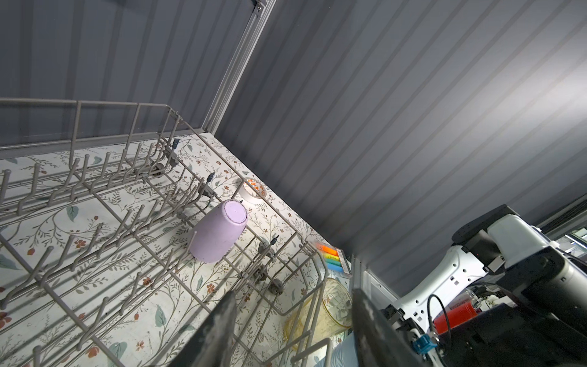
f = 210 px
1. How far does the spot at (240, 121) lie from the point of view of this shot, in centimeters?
78.4 centimetres
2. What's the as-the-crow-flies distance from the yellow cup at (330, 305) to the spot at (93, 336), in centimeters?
32.9 centimetres
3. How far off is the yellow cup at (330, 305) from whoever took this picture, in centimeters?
35.3 centimetres
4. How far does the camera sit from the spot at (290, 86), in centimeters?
68.7 centimetres
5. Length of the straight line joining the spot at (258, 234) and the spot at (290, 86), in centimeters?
45.8 centimetres
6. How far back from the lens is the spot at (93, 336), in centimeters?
25.6 centimetres
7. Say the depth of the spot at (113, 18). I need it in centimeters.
37.3 centimetres
